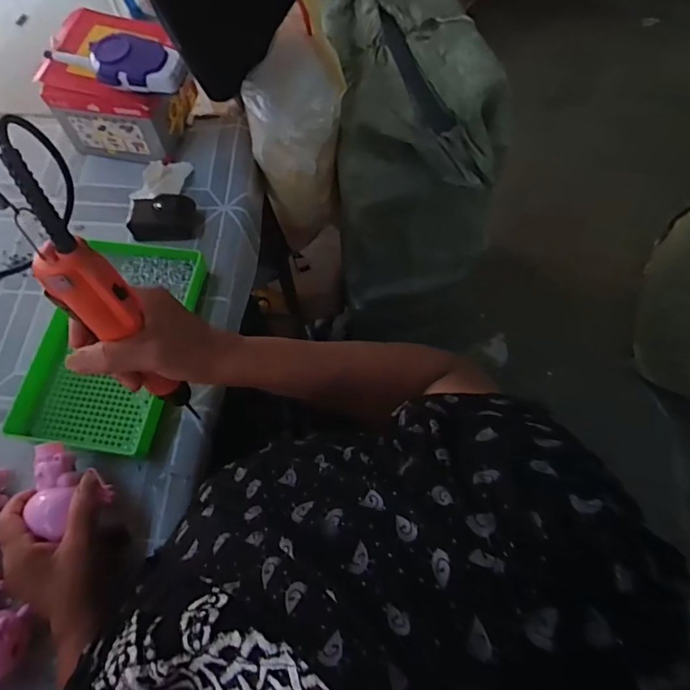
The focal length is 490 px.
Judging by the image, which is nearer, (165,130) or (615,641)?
(615,641)

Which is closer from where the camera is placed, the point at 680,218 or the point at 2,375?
the point at 2,375

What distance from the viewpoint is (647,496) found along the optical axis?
96.5cm

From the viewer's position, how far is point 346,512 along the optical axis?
0.250 metres

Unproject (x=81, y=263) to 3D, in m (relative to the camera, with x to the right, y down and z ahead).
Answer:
(-0.158, -0.049, 0.297)

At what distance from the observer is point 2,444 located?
0.525m

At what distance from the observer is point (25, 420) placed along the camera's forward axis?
51.2cm

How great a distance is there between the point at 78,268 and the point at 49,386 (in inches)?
11.63

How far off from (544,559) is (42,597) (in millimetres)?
409

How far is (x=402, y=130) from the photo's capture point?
0.646 metres

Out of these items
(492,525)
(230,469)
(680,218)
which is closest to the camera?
(492,525)

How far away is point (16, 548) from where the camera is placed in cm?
41.0

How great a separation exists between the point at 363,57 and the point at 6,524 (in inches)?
28.60

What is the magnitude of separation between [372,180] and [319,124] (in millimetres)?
118

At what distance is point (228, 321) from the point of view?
588mm

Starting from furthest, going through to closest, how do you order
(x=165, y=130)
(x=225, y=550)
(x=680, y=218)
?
(x=680, y=218)
(x=165, y=130)
(x=225, y=550)

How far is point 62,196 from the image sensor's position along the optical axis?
0.665m

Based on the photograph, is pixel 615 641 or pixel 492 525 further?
pixel 492 525

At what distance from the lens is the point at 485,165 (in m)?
0.633

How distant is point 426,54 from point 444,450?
2.229 feet

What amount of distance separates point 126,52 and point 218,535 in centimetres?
56.2

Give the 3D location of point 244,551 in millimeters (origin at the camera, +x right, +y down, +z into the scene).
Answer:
(-54, 112, 266)

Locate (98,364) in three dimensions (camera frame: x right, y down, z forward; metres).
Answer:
(-0.168, 0.014, 0.337)
